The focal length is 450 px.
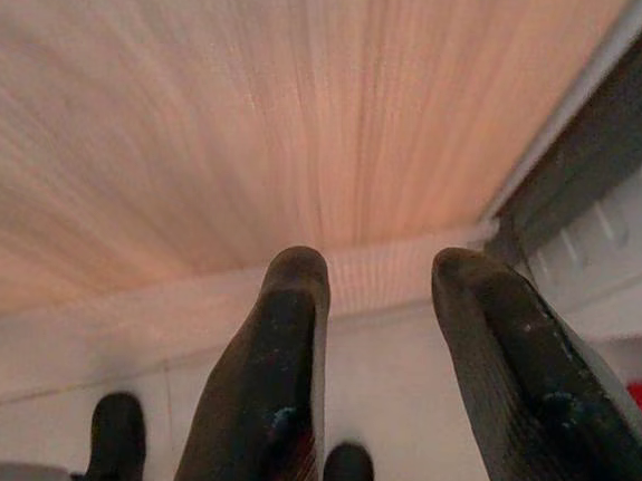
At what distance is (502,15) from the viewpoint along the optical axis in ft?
0.62

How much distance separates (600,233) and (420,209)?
0.21 m

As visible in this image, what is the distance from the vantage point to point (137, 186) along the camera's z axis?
26.1 cm

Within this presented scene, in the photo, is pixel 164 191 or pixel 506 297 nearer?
pixel 506 297

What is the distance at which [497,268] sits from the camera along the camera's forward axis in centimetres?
8.1

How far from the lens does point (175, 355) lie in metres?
0.63

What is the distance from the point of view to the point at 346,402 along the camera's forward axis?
0.66 m

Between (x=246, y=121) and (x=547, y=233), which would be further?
(x=547, y=233)

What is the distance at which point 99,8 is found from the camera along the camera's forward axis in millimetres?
154

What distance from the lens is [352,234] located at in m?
0.40

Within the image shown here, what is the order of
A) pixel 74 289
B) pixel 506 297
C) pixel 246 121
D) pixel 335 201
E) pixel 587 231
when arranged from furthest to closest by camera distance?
pixel 587 231 > pixel 74 289 > pixel 335 201 > pixel 246 121 > pixel 506 297

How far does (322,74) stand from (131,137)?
9.9cm

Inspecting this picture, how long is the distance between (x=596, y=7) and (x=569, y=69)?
4.2 centimetres

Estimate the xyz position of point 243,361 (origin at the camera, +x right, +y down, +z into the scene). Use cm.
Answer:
(-1.1, 1.7, 6.4)

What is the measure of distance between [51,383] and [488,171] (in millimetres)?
647

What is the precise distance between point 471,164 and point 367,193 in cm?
7.7

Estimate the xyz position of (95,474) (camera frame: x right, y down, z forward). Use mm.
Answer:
(-293, 304, 585)

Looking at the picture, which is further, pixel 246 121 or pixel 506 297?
pixel 246 121

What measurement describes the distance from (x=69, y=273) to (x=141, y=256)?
6.2 centimetres

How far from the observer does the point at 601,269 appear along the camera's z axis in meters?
0.46

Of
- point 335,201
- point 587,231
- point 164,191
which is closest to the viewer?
point 164,191

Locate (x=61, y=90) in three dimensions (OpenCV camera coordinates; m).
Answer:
(-0.107, -0.062, 0.184)

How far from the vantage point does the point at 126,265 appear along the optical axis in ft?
1.19
